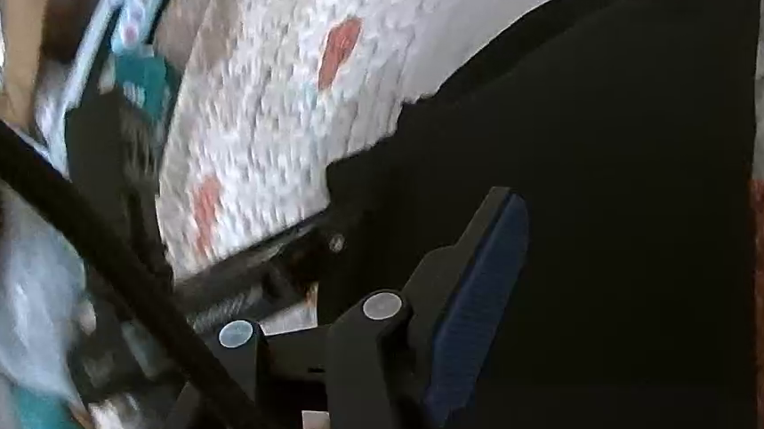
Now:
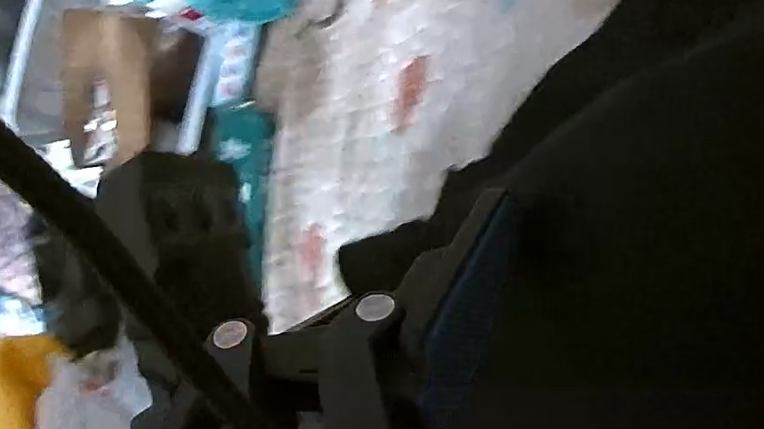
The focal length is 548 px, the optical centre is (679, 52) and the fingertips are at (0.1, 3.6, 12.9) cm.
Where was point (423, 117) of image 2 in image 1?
[354, 71]
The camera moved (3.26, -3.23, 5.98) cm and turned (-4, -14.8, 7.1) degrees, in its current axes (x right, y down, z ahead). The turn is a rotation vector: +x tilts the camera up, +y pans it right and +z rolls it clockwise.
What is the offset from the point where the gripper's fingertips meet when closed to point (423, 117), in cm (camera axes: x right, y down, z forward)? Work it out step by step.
In image 1: (354, 71)
Lens distortion: too large to triangulate
Depth by eye ~ 33.1 cm
Right of the camera ~ -16.9 cm
Down from the camera ~ 4.3 cm
Offset = (right, down, depth) - fingertips = (-16.9, 4.3, 33.1) - (0.1, 3.6, 12.9) = (-17.0, 0.7, 20.2) cm
Between the fingers? no
